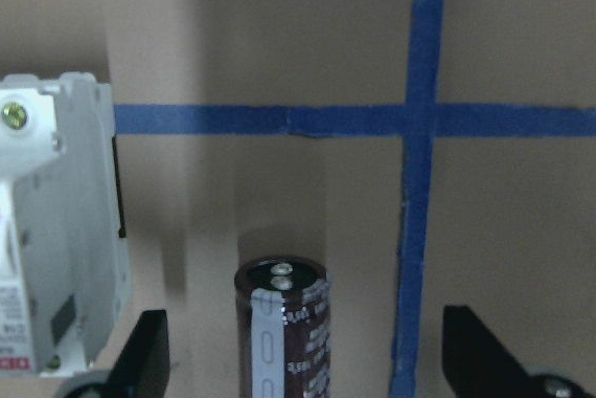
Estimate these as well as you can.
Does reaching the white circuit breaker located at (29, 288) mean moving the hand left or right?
Left
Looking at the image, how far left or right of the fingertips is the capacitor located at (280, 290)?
0.007 m to the left
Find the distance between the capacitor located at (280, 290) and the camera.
0.145 m
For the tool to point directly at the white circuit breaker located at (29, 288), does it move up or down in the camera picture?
Up
